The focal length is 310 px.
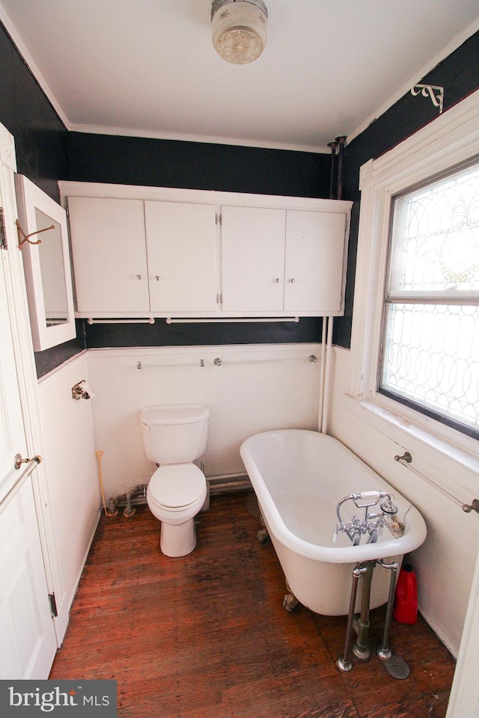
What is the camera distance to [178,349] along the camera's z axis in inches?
86.0

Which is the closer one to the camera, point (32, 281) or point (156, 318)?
point (32, 281)

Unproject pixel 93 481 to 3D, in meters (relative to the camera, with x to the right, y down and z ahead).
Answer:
(-0.99, 0.83, 2.11)

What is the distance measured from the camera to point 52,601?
4.38ft

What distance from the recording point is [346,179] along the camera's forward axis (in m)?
2.09

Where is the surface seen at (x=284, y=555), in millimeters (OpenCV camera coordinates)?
(219, 952, 1509)

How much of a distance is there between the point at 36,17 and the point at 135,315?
127 cm

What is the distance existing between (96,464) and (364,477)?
70.0 inches

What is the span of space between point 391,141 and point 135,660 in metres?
2.77

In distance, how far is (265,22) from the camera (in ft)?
3.55

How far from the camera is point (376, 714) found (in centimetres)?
116

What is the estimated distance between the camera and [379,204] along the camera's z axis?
5.90ft

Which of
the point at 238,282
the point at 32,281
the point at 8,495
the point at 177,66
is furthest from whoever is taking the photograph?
the point at 238,282

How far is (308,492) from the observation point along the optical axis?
219 cm

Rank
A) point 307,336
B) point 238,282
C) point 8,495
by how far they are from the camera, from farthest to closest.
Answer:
point 307,336, point 238,282, point 8,495

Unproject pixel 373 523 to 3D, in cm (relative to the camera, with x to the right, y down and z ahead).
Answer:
(58, 71, 134)

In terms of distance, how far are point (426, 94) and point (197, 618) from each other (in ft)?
8.73

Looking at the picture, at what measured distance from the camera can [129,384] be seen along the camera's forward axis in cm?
216

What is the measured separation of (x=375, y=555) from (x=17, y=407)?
1484 millimetres

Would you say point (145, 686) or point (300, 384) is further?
point (300, 384)

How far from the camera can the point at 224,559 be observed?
183cm

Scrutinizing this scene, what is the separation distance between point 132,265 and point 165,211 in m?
0.38
